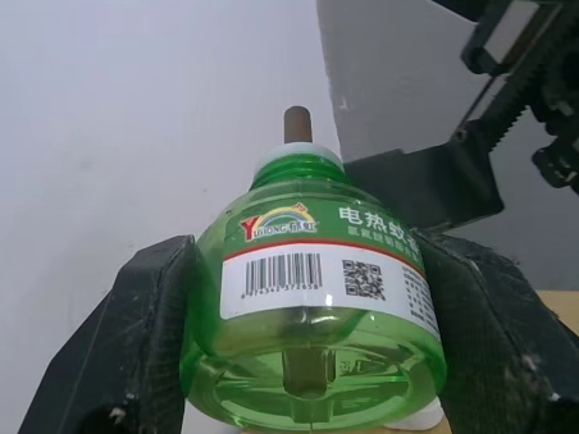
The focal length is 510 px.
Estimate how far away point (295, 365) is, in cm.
7.3
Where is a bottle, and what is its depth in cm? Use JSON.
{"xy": [310, 332], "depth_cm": 6.8}
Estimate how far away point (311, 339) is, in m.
0.068
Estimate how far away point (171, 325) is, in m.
0.073
